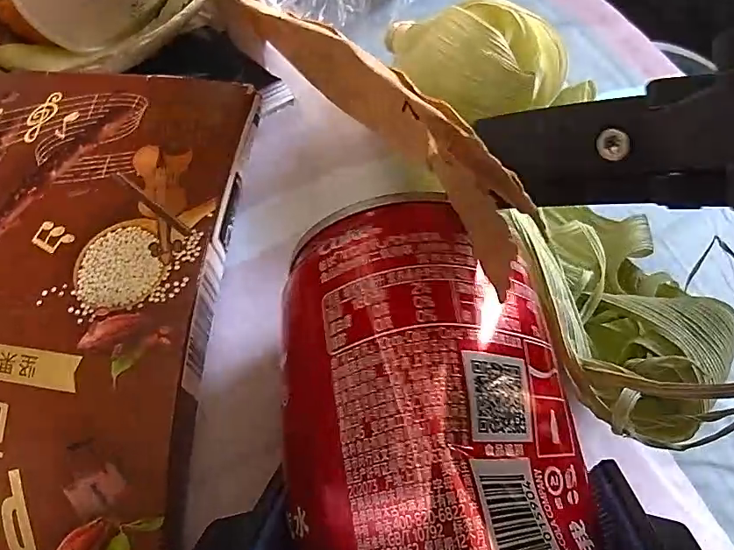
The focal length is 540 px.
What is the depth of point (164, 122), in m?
0.118
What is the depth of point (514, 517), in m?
0.084
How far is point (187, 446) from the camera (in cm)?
10.1
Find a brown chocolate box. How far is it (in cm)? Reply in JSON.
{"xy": [13, 411], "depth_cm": 8.3}
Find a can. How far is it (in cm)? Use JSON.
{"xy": [442, 513], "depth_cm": 8.2}
